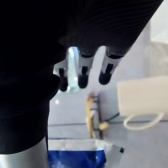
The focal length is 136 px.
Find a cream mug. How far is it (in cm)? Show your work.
Pixel: (151, 95)
Opposite edges: (149, 77), (156, 123)
Size in pixels = sqrt((156 - 149)^2 + (123 - 77)^2) = 47 px
Physical size ≈ 10.7 cm
Distance from the camera = focal length * physical size / size in pixels = 136 * 10.7 / 47 = 31.0 cm
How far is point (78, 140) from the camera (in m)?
0.145
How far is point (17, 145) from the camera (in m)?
0.075
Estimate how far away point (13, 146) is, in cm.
7.4
